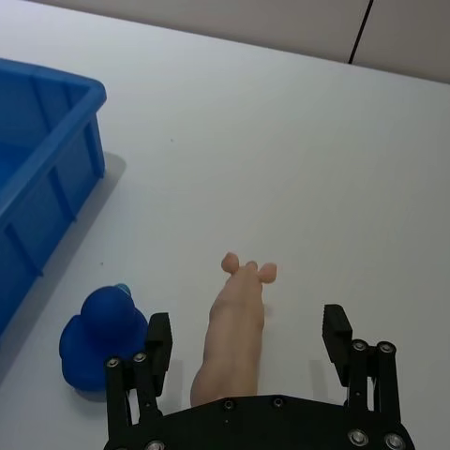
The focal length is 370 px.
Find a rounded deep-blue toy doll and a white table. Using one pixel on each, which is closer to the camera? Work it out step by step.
Rounded deep-blue toy doll: pixel (104, 345), depth ≈ 18.3 cm
White table: pixel (426, 187), depth ≈ 33.8 cm
Comparison: 18.3 < 33.8
Answer: rounded deep-blue toy doll
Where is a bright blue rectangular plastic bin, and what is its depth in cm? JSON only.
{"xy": [26, 220], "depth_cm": 20.5}
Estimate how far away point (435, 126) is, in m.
0.401
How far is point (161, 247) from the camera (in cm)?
26.4
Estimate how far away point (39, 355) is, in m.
0.205
